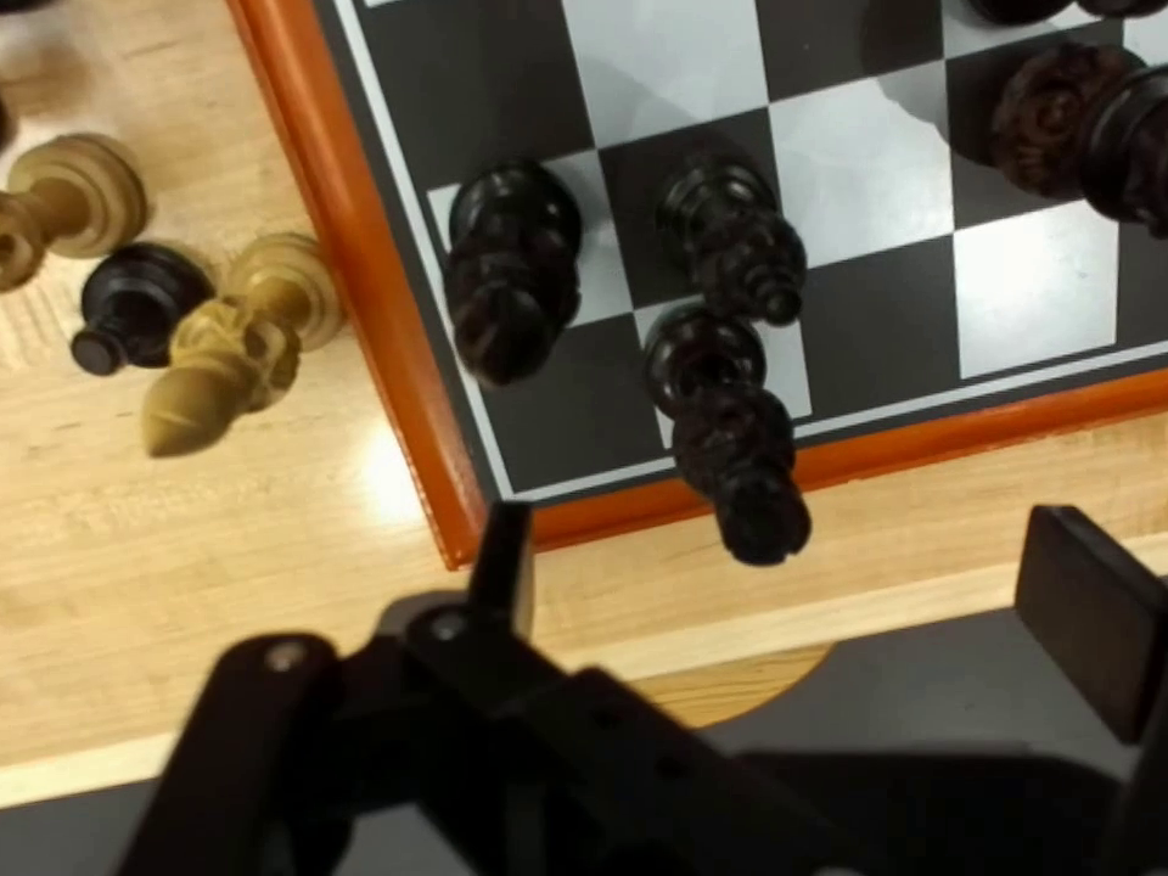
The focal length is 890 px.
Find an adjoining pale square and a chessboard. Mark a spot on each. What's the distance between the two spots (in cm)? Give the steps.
Adjoining pale square: at (1033, 259), depth ≈ 21.8 cm
Chessboard: at (1006, 324), depth ≈ 22.6 cm
Difference across the image ≈ 1.5 cm
Depth difference = 22.6 - 21.8 = 0.8 cm
Distance = sqrt(difference across the image^2 + depth difference^2) = sqrt(1.5^2 + 0.8^2) = 1.7 cm
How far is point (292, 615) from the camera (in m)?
0.285
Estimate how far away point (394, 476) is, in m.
0.263
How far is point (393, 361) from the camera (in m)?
0.233
